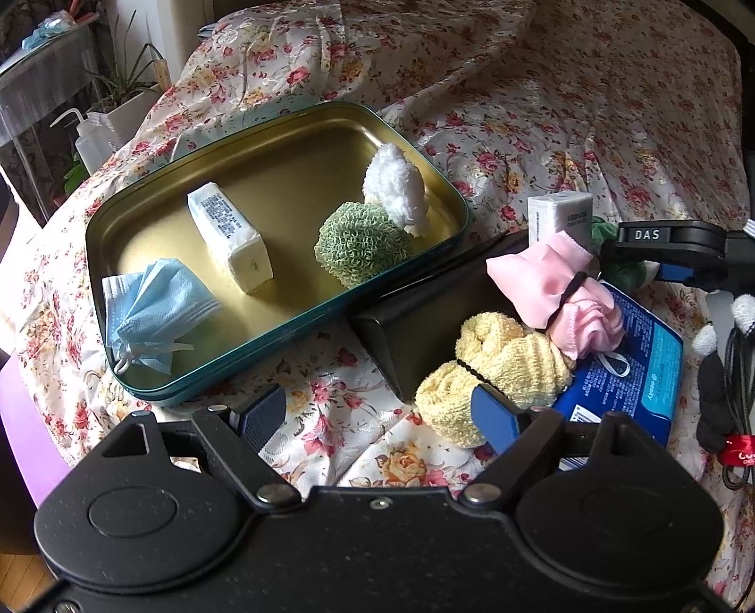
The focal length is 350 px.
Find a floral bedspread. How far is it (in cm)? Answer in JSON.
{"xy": [612, 98], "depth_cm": 49.3}
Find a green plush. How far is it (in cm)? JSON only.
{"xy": [360, 243], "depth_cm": 23.3}
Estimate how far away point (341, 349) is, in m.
0.248
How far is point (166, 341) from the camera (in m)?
0.199
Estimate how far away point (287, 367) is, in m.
0.233
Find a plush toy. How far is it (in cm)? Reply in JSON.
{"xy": [394, 184], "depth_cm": 21.7}
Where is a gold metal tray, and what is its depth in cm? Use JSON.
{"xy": [287, 171], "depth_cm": 31.5}
